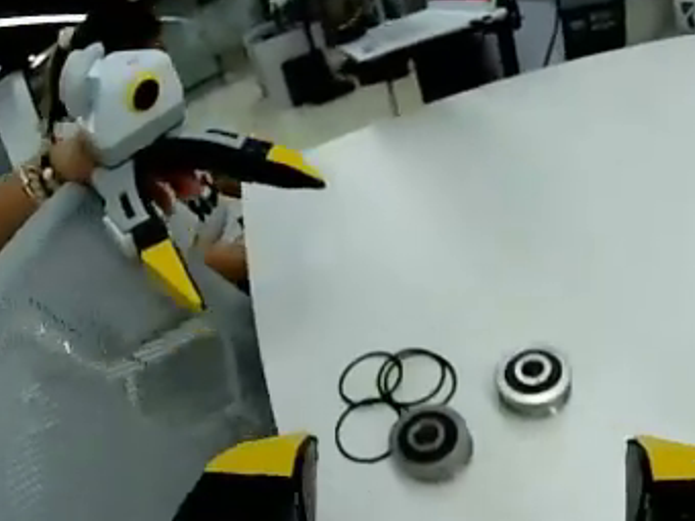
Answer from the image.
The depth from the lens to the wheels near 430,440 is 20.2 cm.
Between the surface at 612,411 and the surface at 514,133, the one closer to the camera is the surface at 612,411.
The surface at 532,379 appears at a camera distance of 20.6 cm.
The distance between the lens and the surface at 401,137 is 56.6 cm.
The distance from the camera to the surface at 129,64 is 24.3 cm.
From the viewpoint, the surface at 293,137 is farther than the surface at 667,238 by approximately 279.3 cm.
